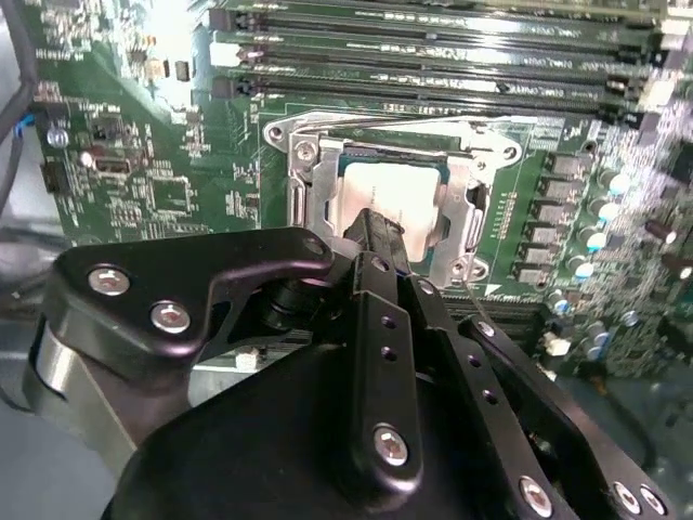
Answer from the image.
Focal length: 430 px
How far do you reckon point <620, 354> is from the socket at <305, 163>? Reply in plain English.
~19.6 cm
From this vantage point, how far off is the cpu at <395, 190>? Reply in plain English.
17.5 cm or so.
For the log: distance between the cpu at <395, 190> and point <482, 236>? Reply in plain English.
It comes to 4.9 cm.
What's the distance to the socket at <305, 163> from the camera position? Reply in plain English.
17.2 cm from the camera.
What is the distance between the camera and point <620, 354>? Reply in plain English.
Its depth is about 22.8 cm.
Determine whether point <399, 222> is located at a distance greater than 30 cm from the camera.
no
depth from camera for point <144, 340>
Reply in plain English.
It's about 6.4 cm away.
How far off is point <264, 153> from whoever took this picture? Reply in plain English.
It's about 17.5 cm away.
